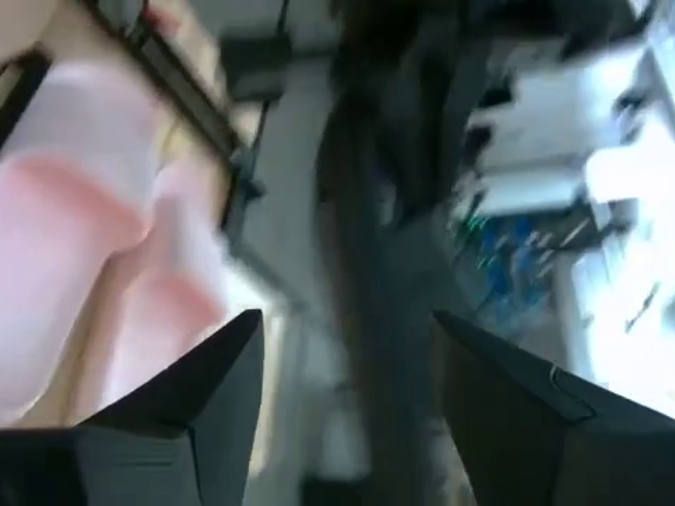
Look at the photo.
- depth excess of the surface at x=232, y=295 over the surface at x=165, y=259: 16.6cm.
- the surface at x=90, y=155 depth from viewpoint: 26.4cm.
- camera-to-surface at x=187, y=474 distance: 5.8cm.
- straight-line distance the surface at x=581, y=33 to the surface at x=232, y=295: 38.6cm.
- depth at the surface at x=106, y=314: 31.6cm.
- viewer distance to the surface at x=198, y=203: 38.4cm.
